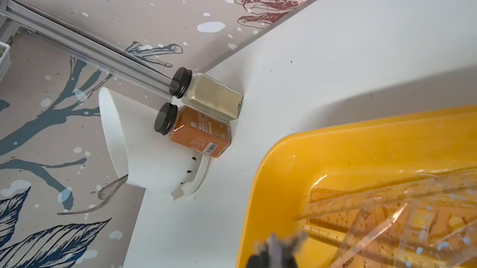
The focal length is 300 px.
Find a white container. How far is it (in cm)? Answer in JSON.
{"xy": [163, 168], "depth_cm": 44.0}
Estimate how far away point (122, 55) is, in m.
0.713
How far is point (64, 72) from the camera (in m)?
0.659
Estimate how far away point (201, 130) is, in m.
0.433
